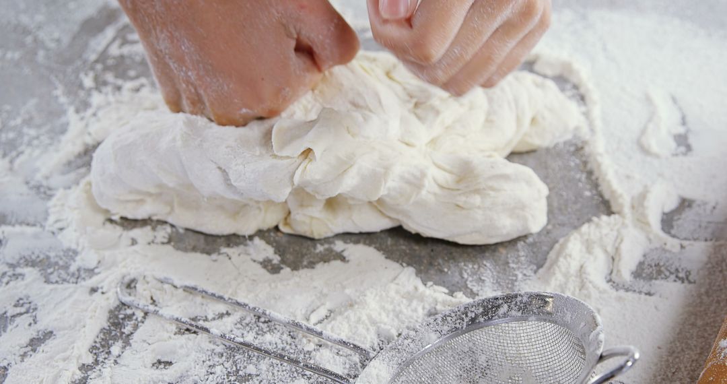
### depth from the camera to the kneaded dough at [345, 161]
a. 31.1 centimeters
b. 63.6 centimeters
b

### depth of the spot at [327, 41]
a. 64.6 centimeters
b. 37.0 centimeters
a

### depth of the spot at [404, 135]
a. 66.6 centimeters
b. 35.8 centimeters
a

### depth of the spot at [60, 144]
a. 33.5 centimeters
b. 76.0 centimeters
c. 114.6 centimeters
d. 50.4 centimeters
b

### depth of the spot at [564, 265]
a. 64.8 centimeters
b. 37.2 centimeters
a

